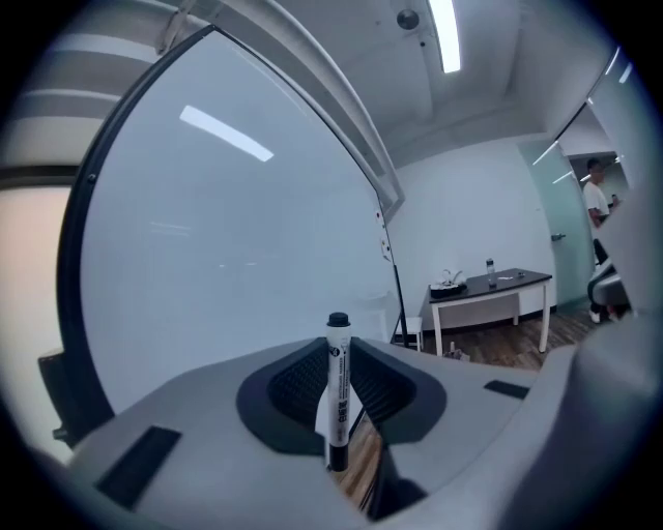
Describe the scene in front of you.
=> A white marker with a black cap stands upright at my gripper, with a large blank whiteboard on the left. Behind it is a white-walled room with a dark-topped table holding a bottle and a few other things. On the right, a person in a white shirt can be seen near a glass door.
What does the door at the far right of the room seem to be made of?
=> Frosted glass
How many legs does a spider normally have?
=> Eight legs
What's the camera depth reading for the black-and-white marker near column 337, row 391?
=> 101 millimetres.
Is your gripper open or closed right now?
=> It looks closed around a marker.
